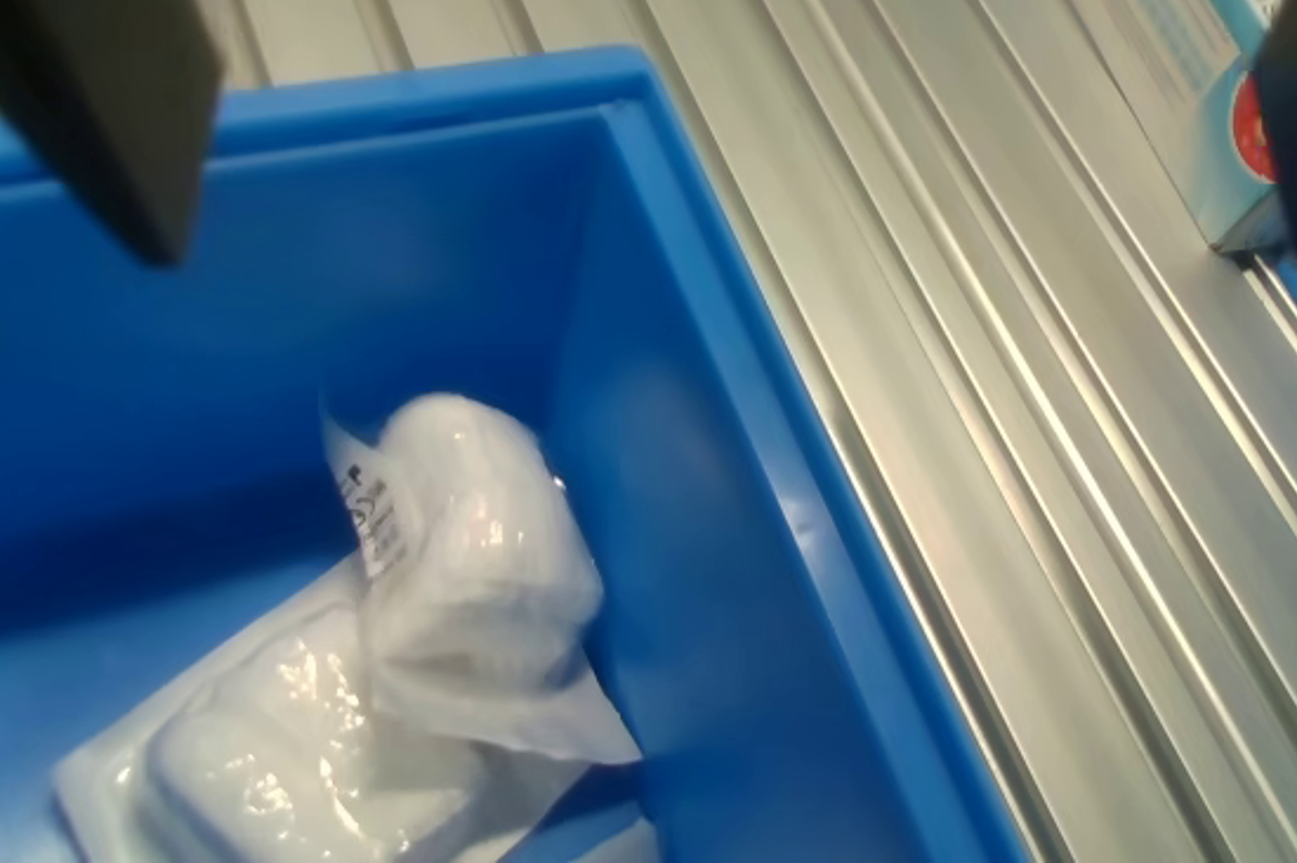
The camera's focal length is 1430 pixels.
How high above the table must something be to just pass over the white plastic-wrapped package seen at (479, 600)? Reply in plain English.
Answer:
The top of the white plastic-wrapped package seen at (479, 600) is 2.1 inches above the table.
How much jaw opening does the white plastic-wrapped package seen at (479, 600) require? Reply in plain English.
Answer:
Width-wise, the white plastic-wrapped package seen at (479, 600) comes in at 1.8 inches.
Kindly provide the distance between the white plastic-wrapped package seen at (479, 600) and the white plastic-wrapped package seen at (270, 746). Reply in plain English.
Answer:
The distance separating the white plastic-wrapped package seen at (479, 600) and the white plastic-wrapped package seen at (270, 746) is roughly 1.8 inches.
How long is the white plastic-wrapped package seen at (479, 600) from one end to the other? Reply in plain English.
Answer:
In the real world, the longest dimension of the white plastic-wrapped package seen at (479, 600) is about 2.8 inches.
